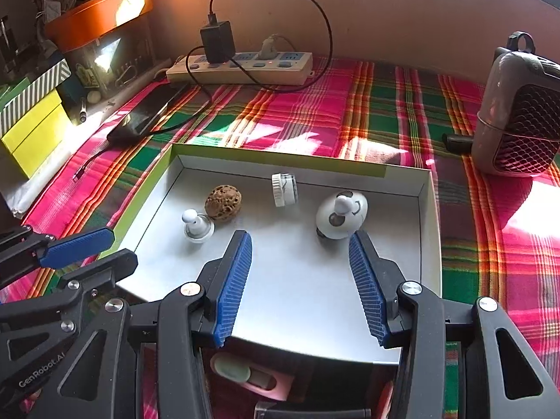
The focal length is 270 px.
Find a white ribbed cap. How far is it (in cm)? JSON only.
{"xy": [285, 189], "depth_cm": 20.9}
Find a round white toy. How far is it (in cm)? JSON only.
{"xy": [341, 215], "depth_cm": 19.2}
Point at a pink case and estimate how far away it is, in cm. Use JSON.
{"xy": [252, 376], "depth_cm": 11.8}
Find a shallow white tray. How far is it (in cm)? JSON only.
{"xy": [300, 283], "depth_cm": 17.9}
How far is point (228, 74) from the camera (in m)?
0.390
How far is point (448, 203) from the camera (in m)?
0.217
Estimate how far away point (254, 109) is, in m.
0.339
